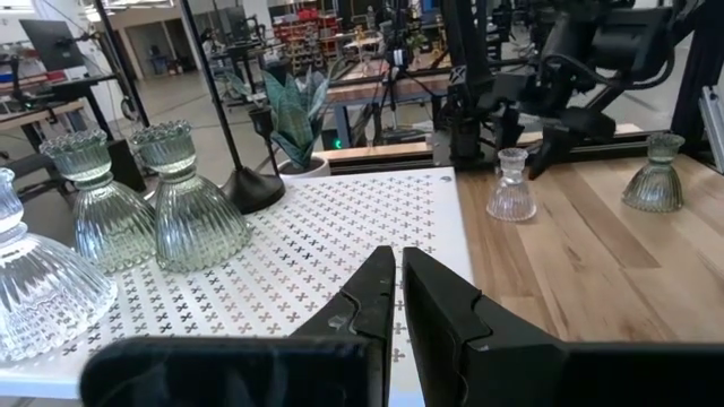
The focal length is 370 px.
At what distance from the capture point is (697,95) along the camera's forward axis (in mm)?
577

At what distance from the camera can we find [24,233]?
0.679 ft

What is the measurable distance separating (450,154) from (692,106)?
0.389 metres

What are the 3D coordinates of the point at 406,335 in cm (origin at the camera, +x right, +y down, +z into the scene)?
(2.0, 6.1, 17.3)

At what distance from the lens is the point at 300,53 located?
469.7 cm

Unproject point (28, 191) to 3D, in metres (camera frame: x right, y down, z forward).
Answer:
(-2.890, -0.131, 3.120)

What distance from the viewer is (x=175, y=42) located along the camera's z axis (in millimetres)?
4569

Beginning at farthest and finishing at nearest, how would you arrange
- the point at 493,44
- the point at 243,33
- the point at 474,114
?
1. the point at 243,33
2. the point at 493,44
3. the point at 474,114

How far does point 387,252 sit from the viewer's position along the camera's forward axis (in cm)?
9.9

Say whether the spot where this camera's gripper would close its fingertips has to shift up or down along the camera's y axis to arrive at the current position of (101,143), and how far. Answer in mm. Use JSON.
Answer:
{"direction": "up", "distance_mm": 64}

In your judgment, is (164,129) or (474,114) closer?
(164,129)

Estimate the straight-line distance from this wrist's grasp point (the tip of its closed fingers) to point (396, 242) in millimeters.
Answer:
134

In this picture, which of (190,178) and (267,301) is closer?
(267,301)

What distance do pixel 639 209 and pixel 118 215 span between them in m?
0.605

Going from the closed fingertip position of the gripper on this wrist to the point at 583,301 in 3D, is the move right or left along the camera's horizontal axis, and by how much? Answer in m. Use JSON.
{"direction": "right", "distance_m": 0.213}

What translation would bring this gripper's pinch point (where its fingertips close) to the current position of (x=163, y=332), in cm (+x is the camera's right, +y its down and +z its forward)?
(-12.0, 5.0, 8.9)

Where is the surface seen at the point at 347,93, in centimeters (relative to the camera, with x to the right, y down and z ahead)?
(-7.9, -53.4, 172.3)

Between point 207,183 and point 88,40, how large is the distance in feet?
14.637

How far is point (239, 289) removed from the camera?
223 mm

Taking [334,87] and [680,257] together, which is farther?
[334,87]

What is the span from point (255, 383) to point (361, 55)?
2314mm

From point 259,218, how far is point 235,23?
196.83 inches

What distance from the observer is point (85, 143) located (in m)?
0.248

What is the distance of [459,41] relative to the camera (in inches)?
24.15

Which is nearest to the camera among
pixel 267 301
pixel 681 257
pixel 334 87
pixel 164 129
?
pixel 267 301

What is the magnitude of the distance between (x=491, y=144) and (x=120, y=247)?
0.613 meters

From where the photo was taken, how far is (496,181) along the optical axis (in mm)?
642
